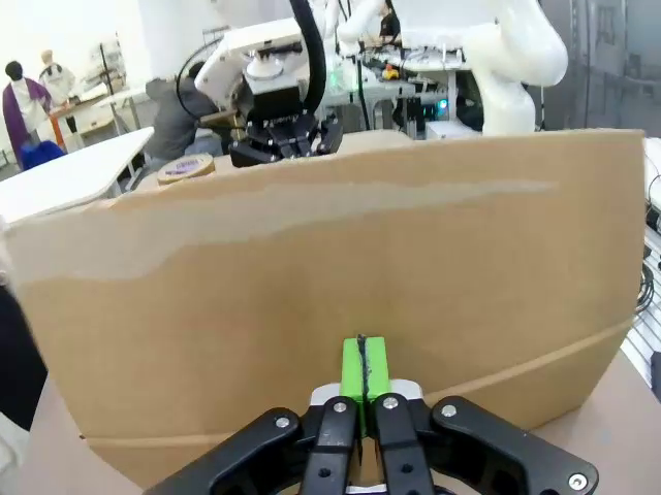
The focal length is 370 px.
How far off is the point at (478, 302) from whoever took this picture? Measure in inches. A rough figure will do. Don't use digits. Six inches.
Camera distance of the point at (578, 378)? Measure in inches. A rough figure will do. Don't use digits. Eight inches.
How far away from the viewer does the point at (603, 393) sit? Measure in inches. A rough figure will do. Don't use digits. Ten inches.
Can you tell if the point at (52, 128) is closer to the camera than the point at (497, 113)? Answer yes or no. No.
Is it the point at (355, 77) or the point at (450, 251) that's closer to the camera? The point at (450, 251).
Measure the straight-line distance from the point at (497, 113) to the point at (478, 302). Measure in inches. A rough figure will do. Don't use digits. Twenty-five inches.
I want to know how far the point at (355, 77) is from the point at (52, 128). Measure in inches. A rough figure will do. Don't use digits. One hundred thirty-seven inches.
